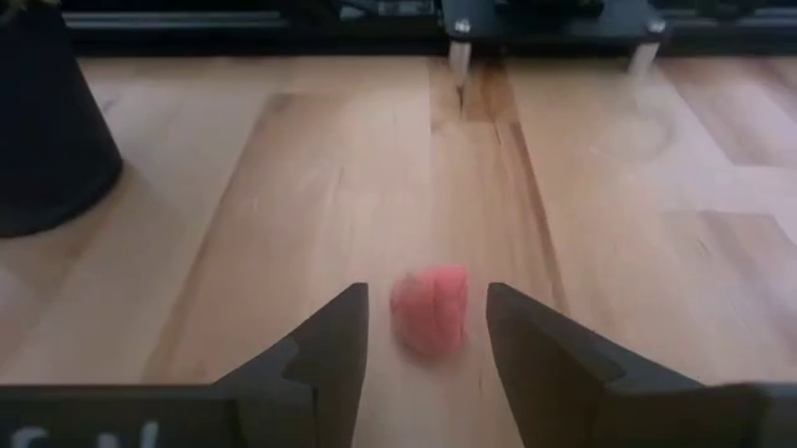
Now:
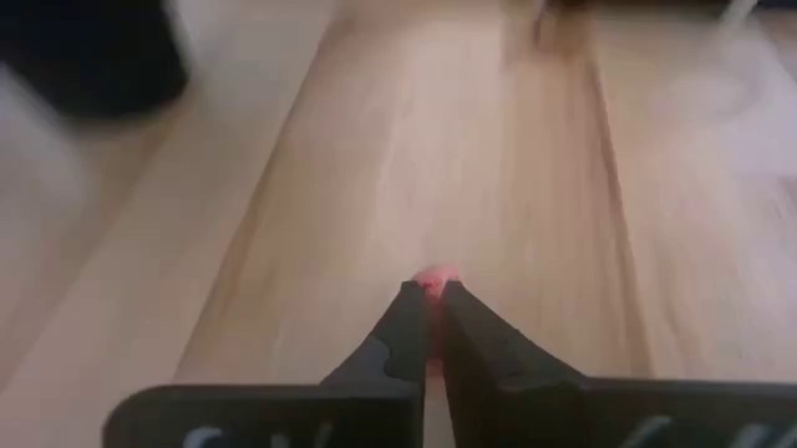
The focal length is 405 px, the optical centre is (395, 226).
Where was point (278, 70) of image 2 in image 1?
[212, 157]
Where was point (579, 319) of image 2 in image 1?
hidden
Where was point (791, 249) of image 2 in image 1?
[723, 282]
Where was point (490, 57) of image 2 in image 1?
[419, 125]
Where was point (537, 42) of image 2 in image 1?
[462, 108]
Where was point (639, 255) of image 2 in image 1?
[576, 306]
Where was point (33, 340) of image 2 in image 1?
out of view
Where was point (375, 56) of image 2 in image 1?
[308, 135]
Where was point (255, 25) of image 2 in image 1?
[192, 117]
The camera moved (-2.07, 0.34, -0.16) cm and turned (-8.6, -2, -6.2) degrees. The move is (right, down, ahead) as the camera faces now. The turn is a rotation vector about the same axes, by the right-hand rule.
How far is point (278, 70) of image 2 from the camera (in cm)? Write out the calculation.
Same point in image 1: (212, 157)
Lens distortion: small
Corrected for the turn = (212, 157) rotated by (8.6, 2, 6.2) degrees = (234, 74)
Parallax in x = 234 − 278 = -44 px
Pixels from centre = 234 − 395 = -161 px
Depth = (focal length × move right − pixels from centre × move ahead) ÷ parallax = (405 × (-2.07) − (-161) × (-0.16)) ÷ (-44) = (-838.35 − 25.76) ÷ (-44) = -864.11 ÷ (-44) = 19.6 cm
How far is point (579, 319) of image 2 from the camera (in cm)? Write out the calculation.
Same point in image 1: hidden, so can't triangulate
Depth by eye ≈ 12.8 cm
